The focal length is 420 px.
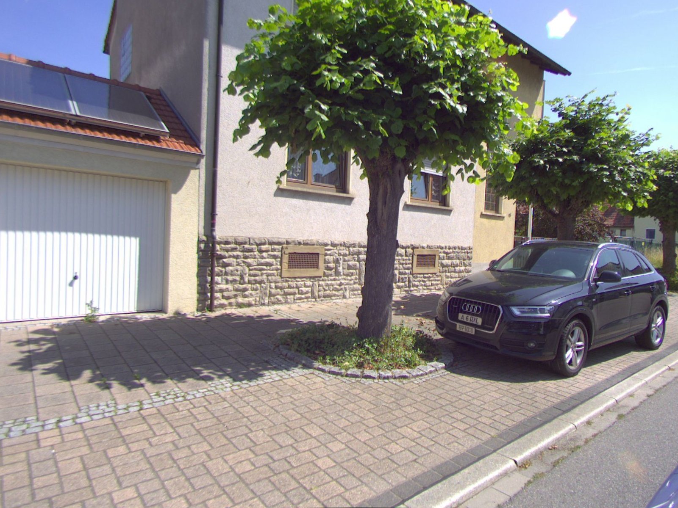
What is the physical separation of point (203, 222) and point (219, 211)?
1.12ft

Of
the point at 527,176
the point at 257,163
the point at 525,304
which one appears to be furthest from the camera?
the point at 527,176

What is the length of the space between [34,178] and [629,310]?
335 inches

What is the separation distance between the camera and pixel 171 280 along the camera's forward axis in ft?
23.4

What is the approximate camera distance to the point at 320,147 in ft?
16.3

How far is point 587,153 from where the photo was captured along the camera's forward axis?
26.8ft

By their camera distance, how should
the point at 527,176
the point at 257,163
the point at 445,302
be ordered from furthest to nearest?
the point at 527,176 → the point at 257,163 → the point at 445,302

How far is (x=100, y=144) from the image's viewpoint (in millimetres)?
6354

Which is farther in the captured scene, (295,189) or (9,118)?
(295,189)

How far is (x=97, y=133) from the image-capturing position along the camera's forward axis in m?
6.28

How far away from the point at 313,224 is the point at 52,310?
4583 mm

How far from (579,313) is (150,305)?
650 cm

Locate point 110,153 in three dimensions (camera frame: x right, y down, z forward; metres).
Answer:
(-3.42, -1.45, 6.48)

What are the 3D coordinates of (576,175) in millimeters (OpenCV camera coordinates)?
(4710, -1496, 8114)

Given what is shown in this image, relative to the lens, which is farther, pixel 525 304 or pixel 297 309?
pixel 297 309

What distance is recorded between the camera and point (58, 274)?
6383 mm

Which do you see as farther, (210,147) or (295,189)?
(295,189)

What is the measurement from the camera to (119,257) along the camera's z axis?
6.87 metres

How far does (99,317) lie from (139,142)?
262 centimetres

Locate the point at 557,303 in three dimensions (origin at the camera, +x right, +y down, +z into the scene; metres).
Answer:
(2.50, 0.54, 4.71)

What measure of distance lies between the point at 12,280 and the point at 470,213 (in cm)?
1038

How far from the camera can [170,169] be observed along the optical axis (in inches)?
276

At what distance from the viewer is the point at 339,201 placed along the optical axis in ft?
30.0
